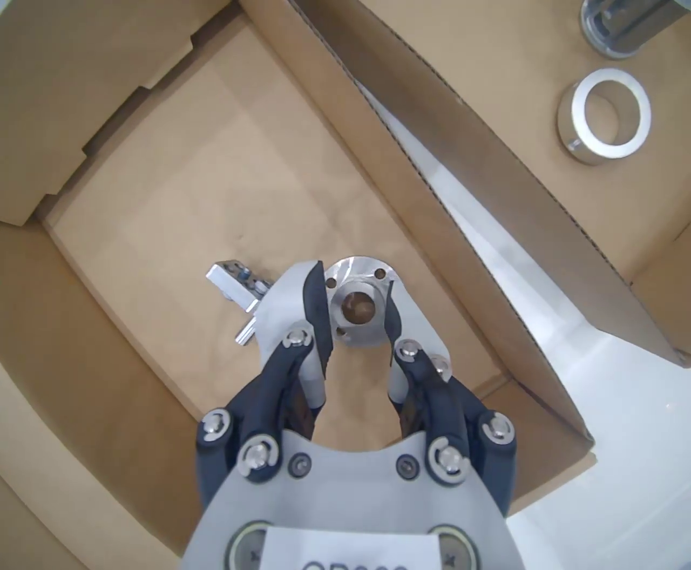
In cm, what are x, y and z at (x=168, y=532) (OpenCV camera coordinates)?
(-9.4, 13.5, 13.0)

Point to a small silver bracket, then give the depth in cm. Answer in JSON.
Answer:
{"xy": [237, 286], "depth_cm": 13.8}

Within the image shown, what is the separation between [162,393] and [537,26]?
317 mm

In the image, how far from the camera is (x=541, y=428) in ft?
0.419

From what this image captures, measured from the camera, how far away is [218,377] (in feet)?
0.574

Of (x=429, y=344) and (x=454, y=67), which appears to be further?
(x=454, y=67)

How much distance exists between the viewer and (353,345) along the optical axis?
0.506ft

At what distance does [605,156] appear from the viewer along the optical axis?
13.0 cm

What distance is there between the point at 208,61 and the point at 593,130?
0.222 metres

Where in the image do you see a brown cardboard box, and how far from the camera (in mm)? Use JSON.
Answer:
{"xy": [162, 178], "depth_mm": 152}

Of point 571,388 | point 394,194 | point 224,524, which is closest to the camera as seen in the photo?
point 224,524

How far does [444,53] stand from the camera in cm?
13.6

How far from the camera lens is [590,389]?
162 mm

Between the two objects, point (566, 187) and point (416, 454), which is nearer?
point (416, 454)

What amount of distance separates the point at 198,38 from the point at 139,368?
20.2 cm

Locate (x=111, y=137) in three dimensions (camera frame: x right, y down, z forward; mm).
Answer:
(-140, -92, 148)

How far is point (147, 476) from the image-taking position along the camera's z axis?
13.6 centimetres

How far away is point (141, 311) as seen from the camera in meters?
0.168

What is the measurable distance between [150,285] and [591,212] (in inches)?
10.92
